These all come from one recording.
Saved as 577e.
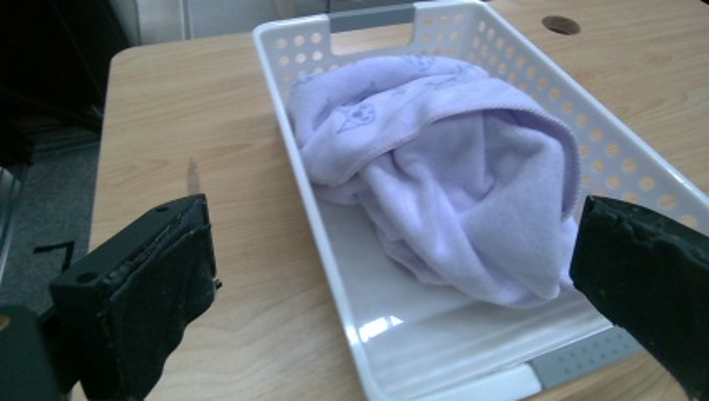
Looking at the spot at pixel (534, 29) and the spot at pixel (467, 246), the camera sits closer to the spot at pixel (467, 246).
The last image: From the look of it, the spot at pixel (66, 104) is 1153 millimeters from the camera.
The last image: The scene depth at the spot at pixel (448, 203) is 210 millimeters.
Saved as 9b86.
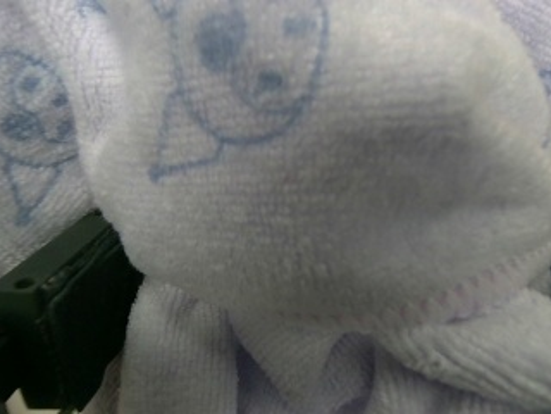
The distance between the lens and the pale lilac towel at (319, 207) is 55 millimeters.
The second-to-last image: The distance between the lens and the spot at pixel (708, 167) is 332 millimeters.
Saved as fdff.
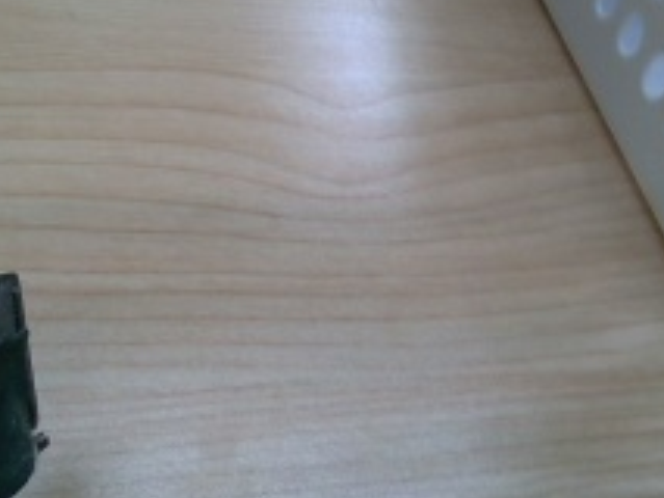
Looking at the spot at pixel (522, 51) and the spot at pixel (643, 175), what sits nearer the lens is the spot at pixel (643, 175).
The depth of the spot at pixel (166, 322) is 123 millimeters.
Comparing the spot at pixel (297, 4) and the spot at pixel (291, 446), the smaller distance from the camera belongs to the spot at pixel (291, 446).
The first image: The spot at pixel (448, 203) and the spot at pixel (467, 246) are 27 millimeters apart.
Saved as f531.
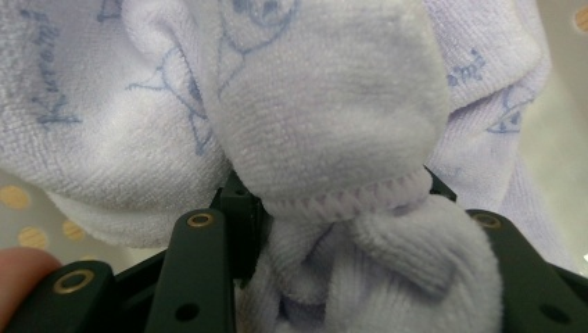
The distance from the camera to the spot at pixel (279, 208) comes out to 74 millimeters.
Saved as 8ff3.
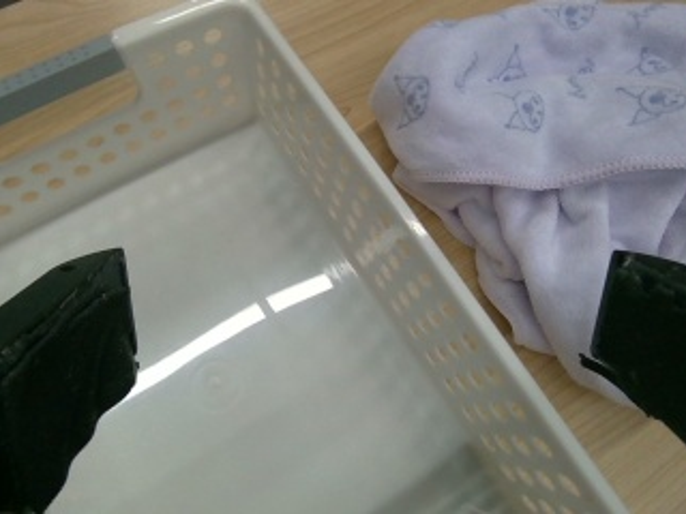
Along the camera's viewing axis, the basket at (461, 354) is 198 millimeters out.
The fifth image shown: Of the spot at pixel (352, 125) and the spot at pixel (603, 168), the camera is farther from the spot at pixel (352, 125).
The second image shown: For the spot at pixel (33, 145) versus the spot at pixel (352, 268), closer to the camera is the spot at pixel (352, 268).
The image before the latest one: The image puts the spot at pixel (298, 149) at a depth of 68 millimeters.
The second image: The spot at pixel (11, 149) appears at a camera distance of 82 millimeters.
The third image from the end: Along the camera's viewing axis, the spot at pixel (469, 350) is 129 millimeters out.
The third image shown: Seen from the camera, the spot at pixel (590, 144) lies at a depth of 171 millimeters.
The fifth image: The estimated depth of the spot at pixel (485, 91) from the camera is 234 millimeters.
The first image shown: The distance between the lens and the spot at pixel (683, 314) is 64 millimeters.
